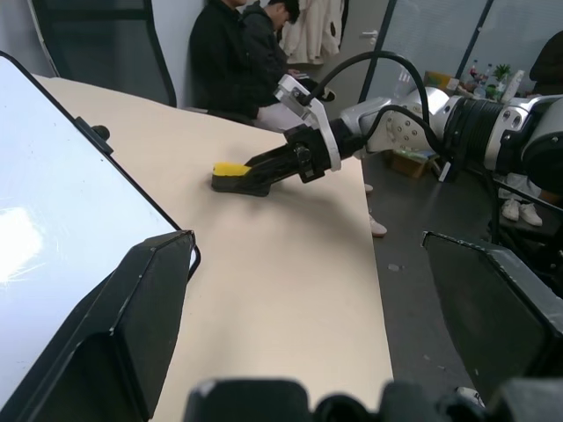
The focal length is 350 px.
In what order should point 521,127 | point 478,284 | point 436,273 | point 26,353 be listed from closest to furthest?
point 478,284
point 436,273
point 26,353
point 521,127

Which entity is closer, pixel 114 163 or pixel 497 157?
pixel 114 163

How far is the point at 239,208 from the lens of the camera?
37.3cm

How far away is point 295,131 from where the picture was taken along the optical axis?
0.397 m

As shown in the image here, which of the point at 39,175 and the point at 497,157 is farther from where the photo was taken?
the point at 497,157

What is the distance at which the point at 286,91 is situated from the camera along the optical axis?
0.382 m

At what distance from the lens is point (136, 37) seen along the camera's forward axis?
2.999ft

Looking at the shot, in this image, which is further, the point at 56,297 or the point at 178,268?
the point at 56,297

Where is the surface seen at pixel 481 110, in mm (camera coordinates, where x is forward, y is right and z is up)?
(321, 186, 95)

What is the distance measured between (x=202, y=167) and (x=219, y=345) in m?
0.263

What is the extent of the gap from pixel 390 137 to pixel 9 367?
14.14 inches

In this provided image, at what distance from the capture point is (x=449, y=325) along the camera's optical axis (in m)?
0.089

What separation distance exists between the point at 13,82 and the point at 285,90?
24.3cm

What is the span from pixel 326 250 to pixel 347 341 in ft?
0.351

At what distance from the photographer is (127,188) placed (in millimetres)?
259

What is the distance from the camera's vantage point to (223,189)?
1.302 ft

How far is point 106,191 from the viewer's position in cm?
24.2

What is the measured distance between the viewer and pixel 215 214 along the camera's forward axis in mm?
354

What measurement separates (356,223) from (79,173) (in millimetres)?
281

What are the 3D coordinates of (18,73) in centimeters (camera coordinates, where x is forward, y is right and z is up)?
(23.8, -18.4, 9.7)

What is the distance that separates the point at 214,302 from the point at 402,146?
25.7 centimetres

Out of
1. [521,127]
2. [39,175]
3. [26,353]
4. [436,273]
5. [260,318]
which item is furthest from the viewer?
[521,127]

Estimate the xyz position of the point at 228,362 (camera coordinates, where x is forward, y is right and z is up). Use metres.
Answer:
(0.218, -0.034, -0.095)
